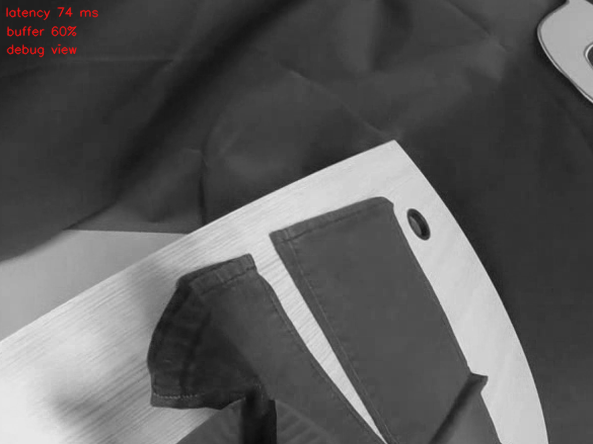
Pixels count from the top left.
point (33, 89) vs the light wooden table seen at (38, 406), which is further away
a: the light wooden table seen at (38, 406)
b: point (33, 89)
b
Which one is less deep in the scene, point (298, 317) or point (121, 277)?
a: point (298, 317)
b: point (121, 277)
b
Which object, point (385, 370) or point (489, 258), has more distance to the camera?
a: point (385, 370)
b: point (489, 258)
b
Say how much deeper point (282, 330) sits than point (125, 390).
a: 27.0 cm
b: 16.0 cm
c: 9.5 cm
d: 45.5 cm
c
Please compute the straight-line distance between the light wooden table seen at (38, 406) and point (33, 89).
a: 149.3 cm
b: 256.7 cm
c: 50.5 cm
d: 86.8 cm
c
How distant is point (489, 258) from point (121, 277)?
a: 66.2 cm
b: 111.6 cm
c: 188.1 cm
a
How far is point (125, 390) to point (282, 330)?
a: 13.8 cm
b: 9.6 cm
a
